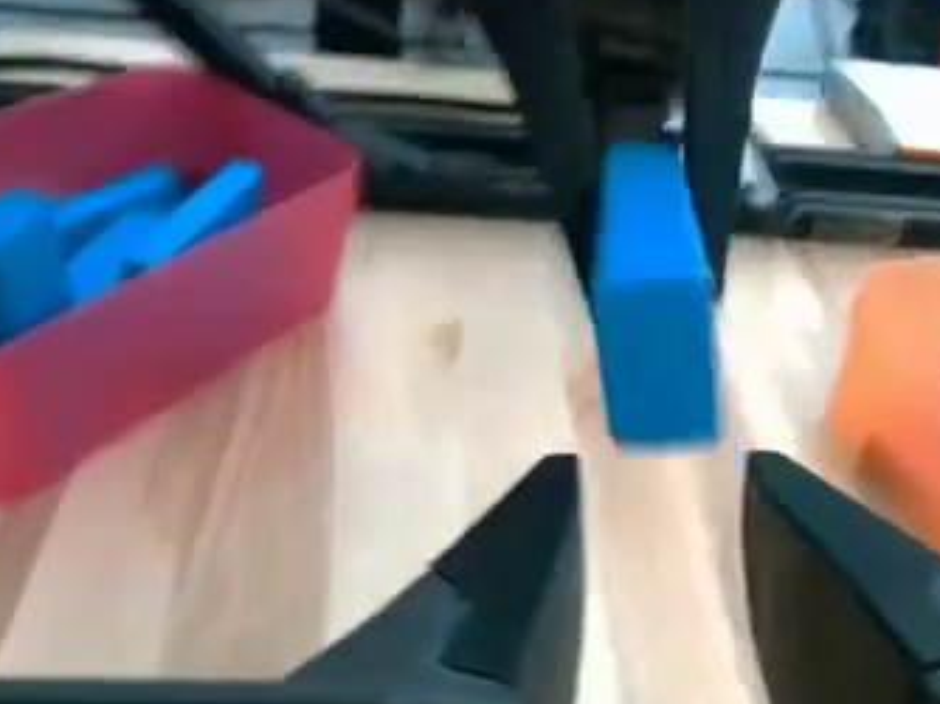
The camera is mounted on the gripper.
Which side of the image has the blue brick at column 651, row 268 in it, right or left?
right

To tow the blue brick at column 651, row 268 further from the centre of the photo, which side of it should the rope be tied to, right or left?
right

